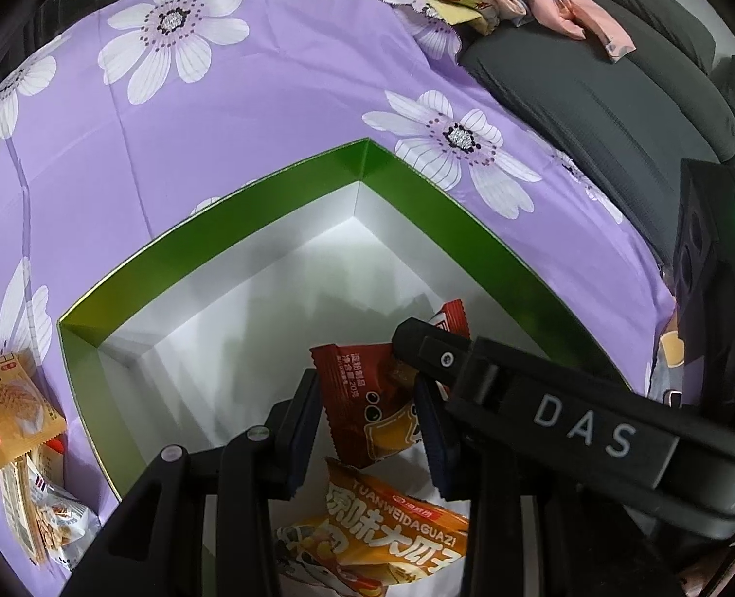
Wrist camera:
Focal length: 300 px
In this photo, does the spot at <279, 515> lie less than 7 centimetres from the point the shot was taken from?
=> Nope
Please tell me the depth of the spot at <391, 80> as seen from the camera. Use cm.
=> Depth: 36.4 centimetres.
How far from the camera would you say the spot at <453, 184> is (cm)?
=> About 27.5 centimetres from the camera.
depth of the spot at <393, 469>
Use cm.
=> Around 14.3 centimetres.
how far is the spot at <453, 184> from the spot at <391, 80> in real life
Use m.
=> That's roughly 0.239 metres.
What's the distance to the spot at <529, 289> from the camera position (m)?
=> I'd say 0.139 metres.
